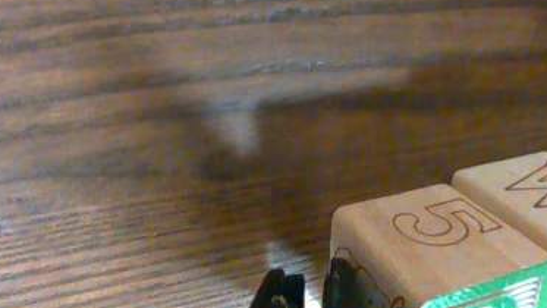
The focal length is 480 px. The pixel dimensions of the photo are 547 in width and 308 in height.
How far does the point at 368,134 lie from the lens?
95mm

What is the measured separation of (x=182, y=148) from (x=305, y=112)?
0.076ft

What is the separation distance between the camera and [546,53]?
0.103 metres

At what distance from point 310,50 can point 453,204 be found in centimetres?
4.2

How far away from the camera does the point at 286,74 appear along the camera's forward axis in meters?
0.084

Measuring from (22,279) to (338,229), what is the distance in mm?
57

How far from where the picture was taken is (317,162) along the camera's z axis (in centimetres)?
9.3

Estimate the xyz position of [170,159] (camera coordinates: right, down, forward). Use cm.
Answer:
(-1.7, 0.1, 8.3)

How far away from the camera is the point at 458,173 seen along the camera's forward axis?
0.105 metres

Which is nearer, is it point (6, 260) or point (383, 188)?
point (6, 260)

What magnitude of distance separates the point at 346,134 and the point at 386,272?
28mm

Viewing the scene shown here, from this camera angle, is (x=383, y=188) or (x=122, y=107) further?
(x=383, y=188)

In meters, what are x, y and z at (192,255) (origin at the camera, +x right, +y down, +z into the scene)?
(-0.015, 0.019, 0.092)

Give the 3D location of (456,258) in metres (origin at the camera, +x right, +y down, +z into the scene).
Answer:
(0.030, 0.017, 0.078)

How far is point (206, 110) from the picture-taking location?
0.268 ft

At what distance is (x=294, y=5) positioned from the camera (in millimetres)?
80

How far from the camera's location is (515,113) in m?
0.107

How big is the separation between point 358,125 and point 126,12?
0.047 metres

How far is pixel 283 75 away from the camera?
8.4 centimetres

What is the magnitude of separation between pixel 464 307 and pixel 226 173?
45mm

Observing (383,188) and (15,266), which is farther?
(383,188)
